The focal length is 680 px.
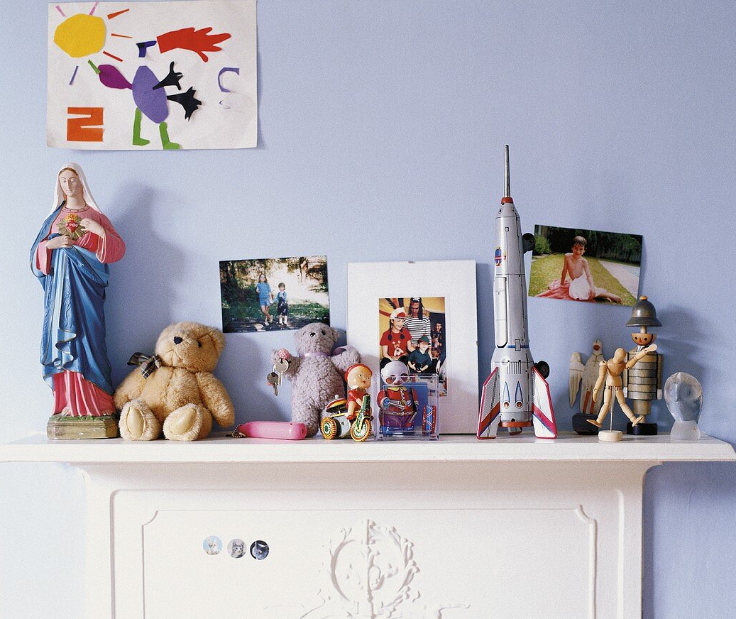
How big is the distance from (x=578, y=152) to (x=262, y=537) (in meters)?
0.91

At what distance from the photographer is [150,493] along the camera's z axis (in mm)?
1233

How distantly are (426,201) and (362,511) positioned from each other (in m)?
0.58

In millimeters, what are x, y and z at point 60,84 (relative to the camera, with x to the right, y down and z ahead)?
(-572, -418, 1259)

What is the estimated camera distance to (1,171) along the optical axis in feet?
4.15

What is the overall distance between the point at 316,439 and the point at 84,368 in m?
0.42

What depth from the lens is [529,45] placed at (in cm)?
126

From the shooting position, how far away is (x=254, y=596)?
1.23 meters

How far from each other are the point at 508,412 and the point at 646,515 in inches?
14.1

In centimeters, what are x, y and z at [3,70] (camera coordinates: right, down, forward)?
(-68, -45, 126)

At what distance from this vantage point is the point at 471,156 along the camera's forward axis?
1.26 meters

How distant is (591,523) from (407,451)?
0.40 m

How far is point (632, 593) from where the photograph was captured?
122cm

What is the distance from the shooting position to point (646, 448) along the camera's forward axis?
1084 millimetres

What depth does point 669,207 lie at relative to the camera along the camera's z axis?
1.26 m

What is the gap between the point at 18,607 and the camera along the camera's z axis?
1255 millimetres

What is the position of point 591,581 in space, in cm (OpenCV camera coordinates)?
(40, 48, 122)

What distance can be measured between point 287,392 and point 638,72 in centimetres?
88
